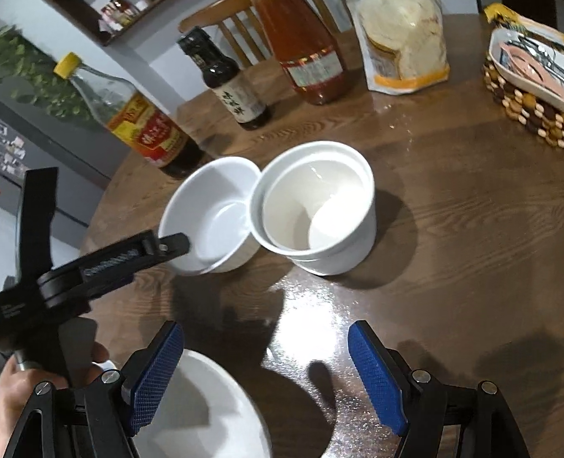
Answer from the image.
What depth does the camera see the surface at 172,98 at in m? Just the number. 1.215
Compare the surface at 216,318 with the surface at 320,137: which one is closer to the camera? surface at 216,318
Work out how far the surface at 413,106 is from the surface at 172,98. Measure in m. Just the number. 1.362
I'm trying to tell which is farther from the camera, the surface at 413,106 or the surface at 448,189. surface at 413,106
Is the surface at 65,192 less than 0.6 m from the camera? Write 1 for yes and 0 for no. 0
